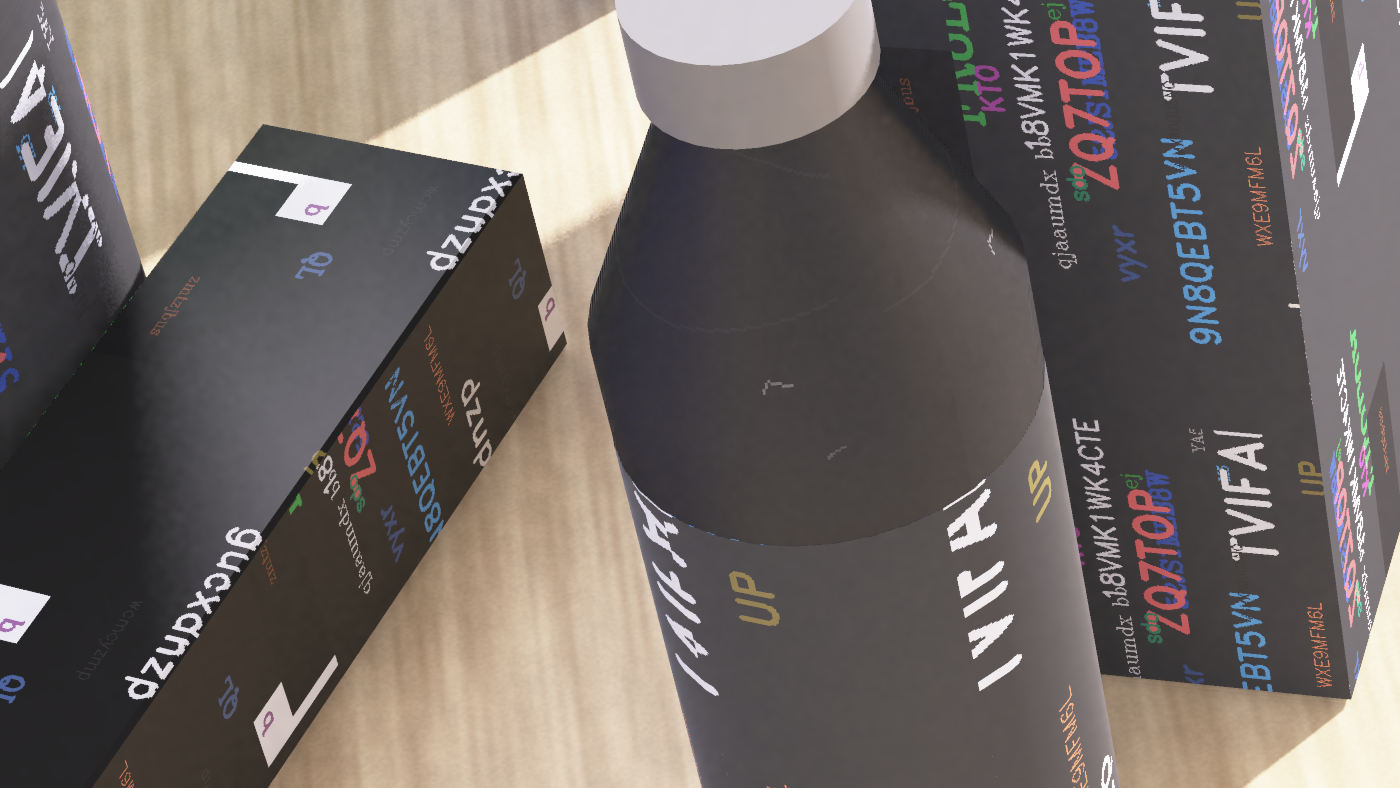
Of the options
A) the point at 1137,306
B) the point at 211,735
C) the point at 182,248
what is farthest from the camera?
the point at 182,248

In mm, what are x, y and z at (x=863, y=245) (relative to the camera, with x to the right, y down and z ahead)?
(20, -18, 635)

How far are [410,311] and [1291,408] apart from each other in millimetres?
146

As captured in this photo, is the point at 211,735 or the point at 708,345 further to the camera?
the point at 211,735

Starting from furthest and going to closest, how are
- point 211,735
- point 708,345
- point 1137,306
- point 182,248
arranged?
point 182,248, point 211,735, point 1137,306, point 708,345

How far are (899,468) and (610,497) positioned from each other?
168mm

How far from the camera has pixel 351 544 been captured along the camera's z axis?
78.5 cm

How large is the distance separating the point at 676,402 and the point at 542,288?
0.181 m

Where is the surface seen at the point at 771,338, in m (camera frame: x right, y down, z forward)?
(0.009, -0.007, 0.637)

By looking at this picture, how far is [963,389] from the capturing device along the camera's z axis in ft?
2.115

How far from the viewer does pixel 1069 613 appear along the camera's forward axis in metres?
0.686

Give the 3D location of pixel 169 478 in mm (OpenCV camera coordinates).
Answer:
(-78, 12, 774)

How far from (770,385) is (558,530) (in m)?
0.171

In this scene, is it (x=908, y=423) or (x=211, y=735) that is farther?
(x=211, y=735)

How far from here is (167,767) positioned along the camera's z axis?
29.47 inches

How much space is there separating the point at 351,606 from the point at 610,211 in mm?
100

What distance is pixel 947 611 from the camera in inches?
26.14

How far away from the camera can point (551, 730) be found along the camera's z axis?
0.775m

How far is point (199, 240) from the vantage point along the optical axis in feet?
2.664

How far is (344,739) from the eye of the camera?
2.564 ft

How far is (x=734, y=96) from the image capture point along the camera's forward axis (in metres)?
0.620

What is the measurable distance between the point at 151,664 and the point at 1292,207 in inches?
6.91

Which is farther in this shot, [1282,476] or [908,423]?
[1282,476]
